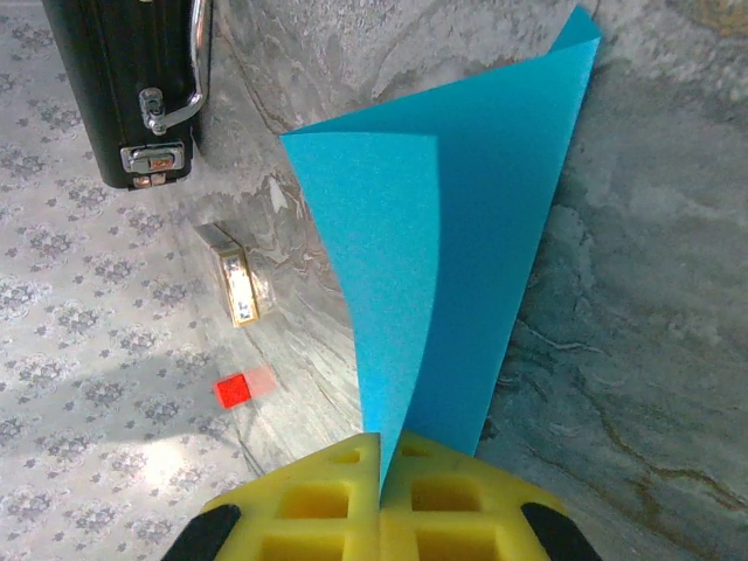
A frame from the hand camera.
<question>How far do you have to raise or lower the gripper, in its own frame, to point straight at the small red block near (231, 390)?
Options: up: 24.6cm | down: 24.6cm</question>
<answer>down: 24.6cm</answer>
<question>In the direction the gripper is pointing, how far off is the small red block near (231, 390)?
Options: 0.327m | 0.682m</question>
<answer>0.327m</answer>
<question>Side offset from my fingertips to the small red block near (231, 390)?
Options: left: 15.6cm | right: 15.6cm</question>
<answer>left: 15.6cm</answer>
